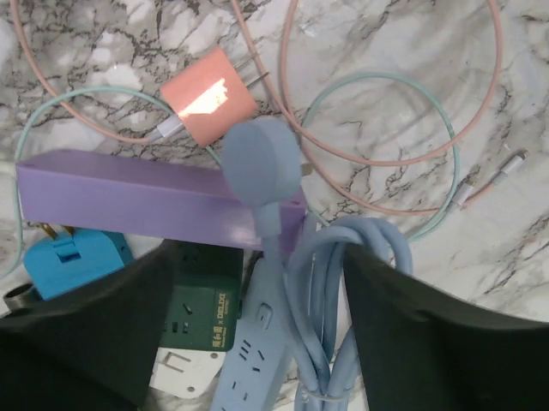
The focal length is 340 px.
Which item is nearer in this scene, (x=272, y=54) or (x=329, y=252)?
(x=329, y=252)

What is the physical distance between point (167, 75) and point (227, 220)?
0.10m

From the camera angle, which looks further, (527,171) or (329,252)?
(527,171)

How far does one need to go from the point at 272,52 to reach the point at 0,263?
24.3 centimetres

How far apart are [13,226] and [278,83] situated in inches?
8.21

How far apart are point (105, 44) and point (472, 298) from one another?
0.33 meters

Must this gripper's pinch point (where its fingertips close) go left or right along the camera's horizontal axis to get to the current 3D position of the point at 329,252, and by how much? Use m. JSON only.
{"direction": "right", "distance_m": 0.031}

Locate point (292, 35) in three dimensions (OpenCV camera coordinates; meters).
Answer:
(0.010, -0.107, 0.204)

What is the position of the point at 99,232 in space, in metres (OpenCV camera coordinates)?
(-0.118, 0.015, 0.223)

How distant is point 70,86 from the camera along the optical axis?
0.674ft

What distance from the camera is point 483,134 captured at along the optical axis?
0.764ft

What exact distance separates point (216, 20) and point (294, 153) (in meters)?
0.12

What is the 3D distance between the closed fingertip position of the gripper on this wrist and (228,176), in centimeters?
3.7

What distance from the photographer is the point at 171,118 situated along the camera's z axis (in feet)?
0.66

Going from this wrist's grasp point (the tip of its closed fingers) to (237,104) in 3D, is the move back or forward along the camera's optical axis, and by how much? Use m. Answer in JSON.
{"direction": "forward", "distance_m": 0.040}

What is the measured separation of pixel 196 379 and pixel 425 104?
10.59 inches

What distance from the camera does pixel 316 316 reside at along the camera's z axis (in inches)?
6.35

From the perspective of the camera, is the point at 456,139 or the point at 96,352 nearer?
the point at 96,352

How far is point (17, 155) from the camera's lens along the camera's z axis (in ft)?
0.66

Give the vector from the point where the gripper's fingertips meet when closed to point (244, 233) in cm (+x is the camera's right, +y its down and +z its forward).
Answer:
(-1.2, -0.5, 4.0)

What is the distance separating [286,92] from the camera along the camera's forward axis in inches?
8.43

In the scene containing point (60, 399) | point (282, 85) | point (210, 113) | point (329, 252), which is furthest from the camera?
point (282, 85)

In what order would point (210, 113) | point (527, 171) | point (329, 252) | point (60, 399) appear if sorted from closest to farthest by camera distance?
point (60, 399), point (329, 252), point (210, 113), point (527, 171)

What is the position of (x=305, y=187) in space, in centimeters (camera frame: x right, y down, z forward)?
(2.0, -1.5, 23.8)

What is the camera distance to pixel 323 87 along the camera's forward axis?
0.708 ft

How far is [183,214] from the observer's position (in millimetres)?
184

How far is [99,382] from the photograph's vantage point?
0.264 feet
